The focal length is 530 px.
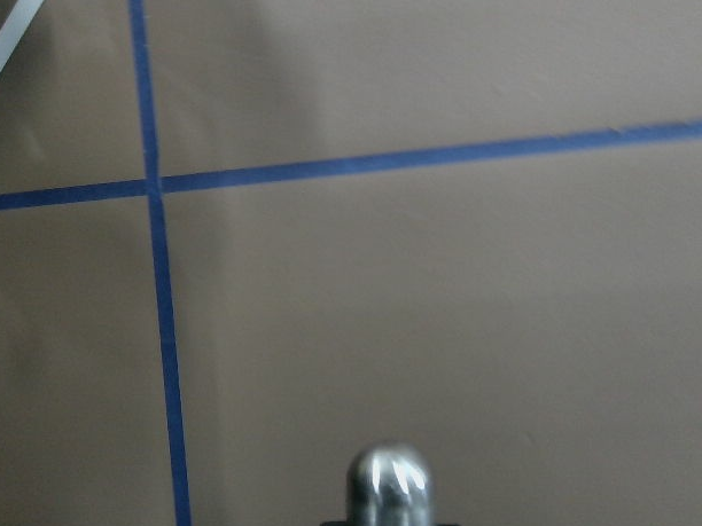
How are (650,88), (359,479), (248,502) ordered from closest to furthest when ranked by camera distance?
(359,479), (650,88), (248,502)

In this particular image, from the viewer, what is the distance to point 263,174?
0.314 metres

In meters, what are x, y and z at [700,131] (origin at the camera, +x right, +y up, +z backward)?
(0.186, 0.070, -0.282)

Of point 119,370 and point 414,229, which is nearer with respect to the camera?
point 414,229

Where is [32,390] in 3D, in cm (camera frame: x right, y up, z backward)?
(-20.0, -8.0, -33.4)

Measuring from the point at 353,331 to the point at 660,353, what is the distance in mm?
167

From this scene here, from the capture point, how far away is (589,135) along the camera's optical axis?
0.949ft

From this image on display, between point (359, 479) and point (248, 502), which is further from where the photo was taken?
point (248, 502)

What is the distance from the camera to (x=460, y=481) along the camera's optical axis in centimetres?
30.0

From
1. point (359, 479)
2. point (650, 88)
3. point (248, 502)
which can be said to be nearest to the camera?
point (359, 479)

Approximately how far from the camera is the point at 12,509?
337 millimetres

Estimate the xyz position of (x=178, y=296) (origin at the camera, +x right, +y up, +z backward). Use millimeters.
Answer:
(-104, -20, -321)

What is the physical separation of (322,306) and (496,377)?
0.347ft

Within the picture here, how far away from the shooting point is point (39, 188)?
0.332 m

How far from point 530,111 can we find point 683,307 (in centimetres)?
13.4

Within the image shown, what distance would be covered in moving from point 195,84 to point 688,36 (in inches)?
10.80

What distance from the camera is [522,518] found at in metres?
0.296

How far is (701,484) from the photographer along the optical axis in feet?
0.932

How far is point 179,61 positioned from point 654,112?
26.9 cm

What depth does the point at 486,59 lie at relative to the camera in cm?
29.6

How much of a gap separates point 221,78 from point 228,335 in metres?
0.152

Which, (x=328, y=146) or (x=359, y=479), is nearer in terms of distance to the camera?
(x=359, y=479)

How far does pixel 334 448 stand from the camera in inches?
12.11
